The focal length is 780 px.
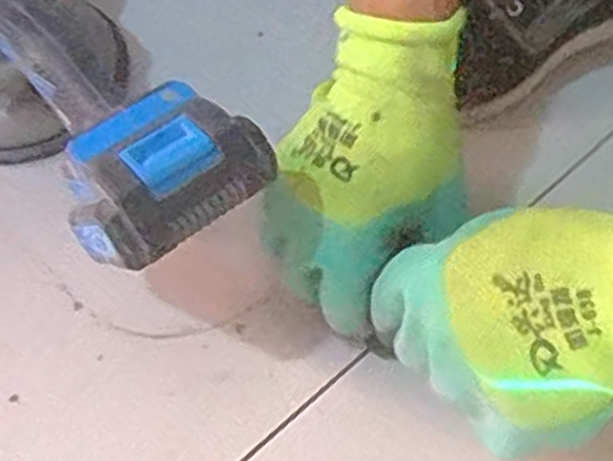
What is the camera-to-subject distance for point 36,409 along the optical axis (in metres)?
0.40

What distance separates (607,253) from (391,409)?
6.17 inches

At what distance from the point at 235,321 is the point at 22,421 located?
11.5 centimetres

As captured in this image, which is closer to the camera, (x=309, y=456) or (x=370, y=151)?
(x=370, y=151)

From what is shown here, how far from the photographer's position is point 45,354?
0.41 metres

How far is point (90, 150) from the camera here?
0.32m

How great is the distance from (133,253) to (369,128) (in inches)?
4.98

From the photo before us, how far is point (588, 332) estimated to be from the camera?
296mm

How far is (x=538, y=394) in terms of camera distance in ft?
1.00

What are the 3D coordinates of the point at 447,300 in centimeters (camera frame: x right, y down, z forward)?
(5.3, 2.6, 30.2)

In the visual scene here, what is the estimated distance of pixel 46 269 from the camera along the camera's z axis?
43.4 cm

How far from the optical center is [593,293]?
0.30 metres

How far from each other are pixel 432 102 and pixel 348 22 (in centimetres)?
5.8

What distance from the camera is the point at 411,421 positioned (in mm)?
410

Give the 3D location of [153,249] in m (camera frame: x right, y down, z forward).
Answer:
(-0.059, 0.007, 0.302)

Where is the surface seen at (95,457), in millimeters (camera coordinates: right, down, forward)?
(-102, 108, 392)

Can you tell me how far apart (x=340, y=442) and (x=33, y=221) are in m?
0.21

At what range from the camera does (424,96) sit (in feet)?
1.18

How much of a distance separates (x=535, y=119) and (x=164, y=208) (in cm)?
27.2
